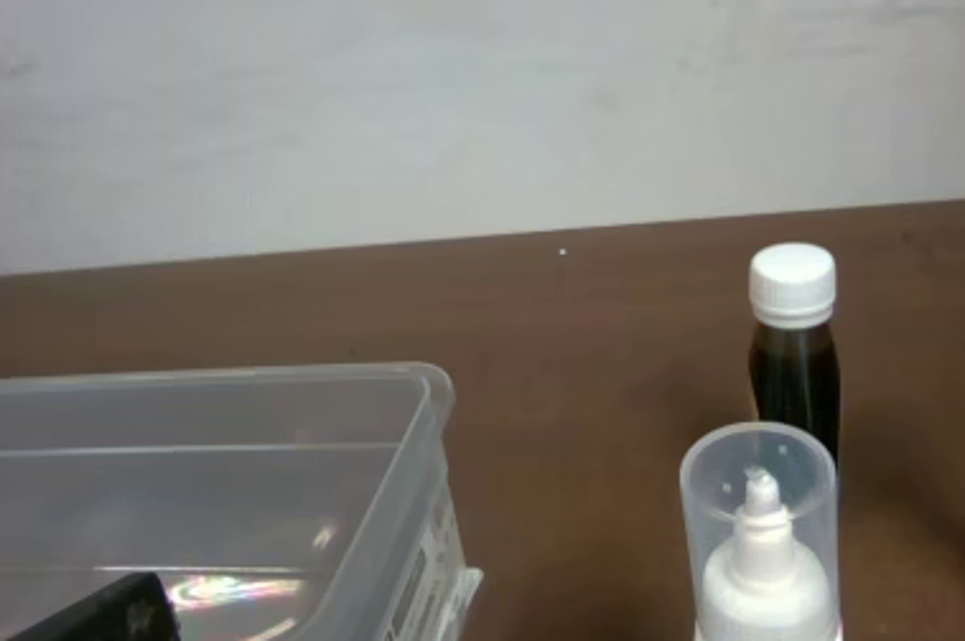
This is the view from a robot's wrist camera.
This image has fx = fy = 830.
Please say which is farther from the gripper's fingertips: the white cap @ (793, 268) or the white bottle @ (770, 611). white cap
Suppose the small bottle @ (793, 359) doesn't move. Would the white bottle @ (770, 611) have to travel farther from the camera or closer to the camera to reach it? farther
To get the white bottle @ (770, 611) onto the small bottle @ (793, 359), is the required image direction down or up? up
Should the robot shift its gripper right or left to make more space between the gripper and the small bottle @ (793, 359)? left
